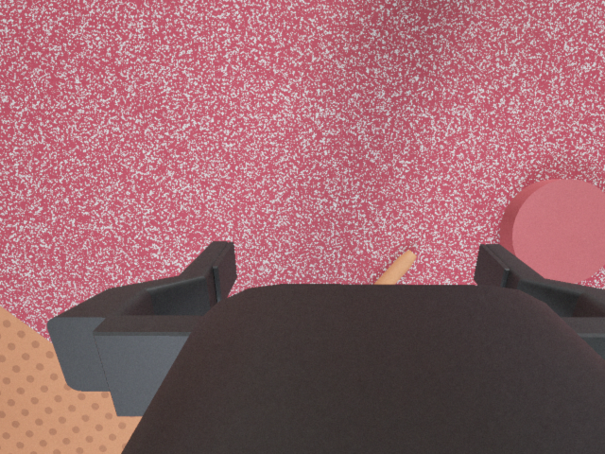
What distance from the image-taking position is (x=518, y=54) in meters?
0.178

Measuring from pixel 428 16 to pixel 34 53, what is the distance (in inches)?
8.40

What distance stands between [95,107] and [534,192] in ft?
0.801

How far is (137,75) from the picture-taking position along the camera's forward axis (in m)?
0.196

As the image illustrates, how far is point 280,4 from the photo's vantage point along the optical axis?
18.6 cm

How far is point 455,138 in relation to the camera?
186 mm

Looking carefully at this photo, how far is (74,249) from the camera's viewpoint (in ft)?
0.694

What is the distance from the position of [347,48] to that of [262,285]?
14.2 cm

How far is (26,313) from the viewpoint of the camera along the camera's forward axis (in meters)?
0.219

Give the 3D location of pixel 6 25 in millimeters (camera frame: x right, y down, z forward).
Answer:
(-156, -107, 199)

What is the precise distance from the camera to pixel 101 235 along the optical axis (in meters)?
0.209

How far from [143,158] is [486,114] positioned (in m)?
0.195

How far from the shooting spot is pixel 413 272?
19.7 centimetres

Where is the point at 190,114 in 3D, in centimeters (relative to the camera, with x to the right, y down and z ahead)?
(-6.1, -6.2, 19.7)
